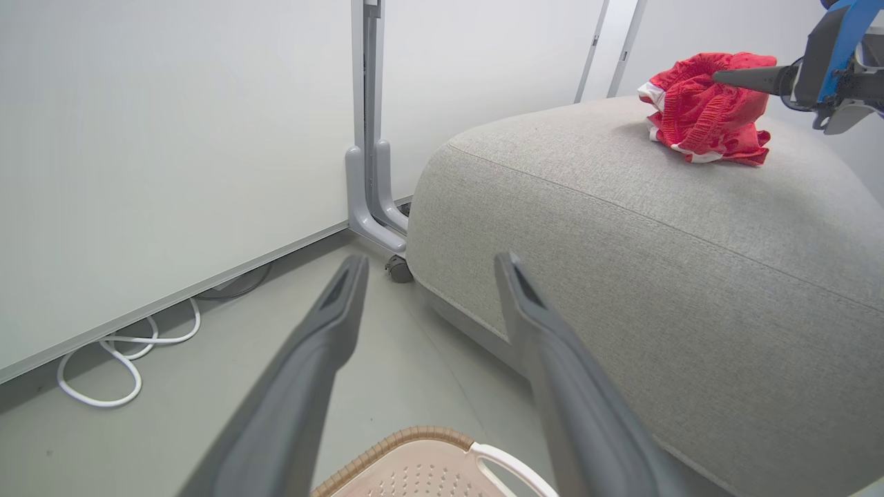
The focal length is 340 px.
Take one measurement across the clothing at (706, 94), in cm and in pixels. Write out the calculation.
Real span ≈ 12.0 cm
Opposite edges: (703, 162), (708, 53)
Apparent span = √((708 - 703)² + (162 - 53)²) = 109 px
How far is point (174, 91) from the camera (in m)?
0.418
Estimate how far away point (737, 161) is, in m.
0.383
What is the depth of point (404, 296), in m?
0.684
